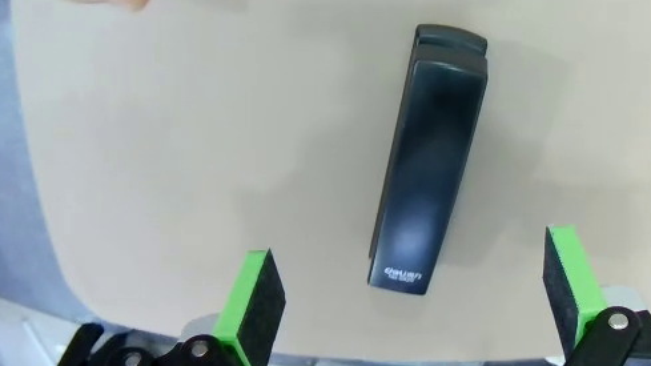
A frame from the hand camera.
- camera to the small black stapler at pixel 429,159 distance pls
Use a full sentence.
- The camera is separated from the small black stapler at pixel 429,159 by 182 millimetres.
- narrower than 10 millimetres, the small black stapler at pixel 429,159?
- nope
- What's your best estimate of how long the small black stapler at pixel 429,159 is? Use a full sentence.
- The true length of the small black stapler at pixel 429,159, not its pixel size, is 122 millimetres.
